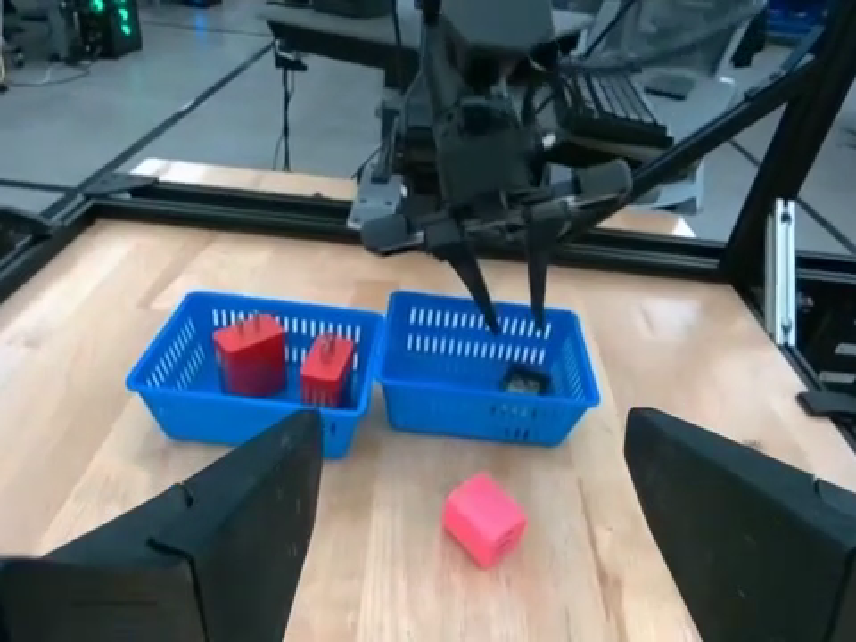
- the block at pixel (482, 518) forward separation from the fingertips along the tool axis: 18 centimetres
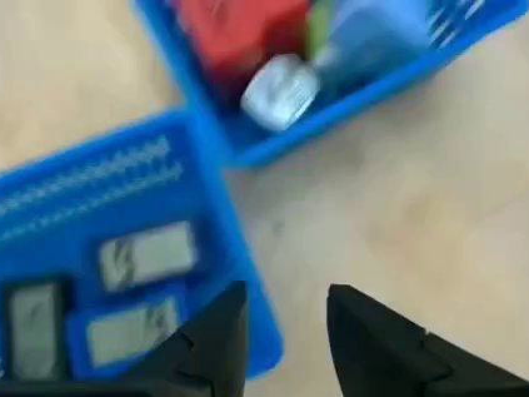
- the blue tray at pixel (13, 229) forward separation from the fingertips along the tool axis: 10 centimetres
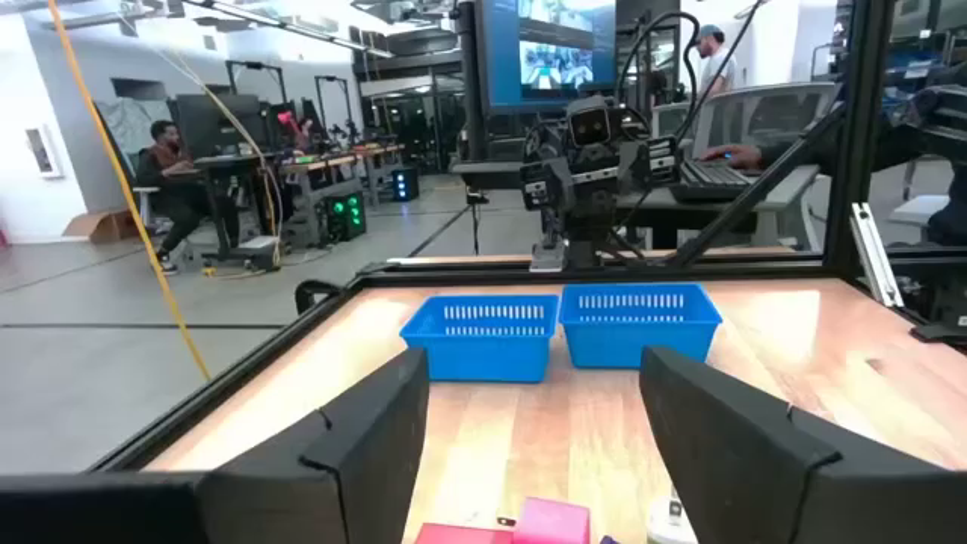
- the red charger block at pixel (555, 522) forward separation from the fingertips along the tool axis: 12 centimetres
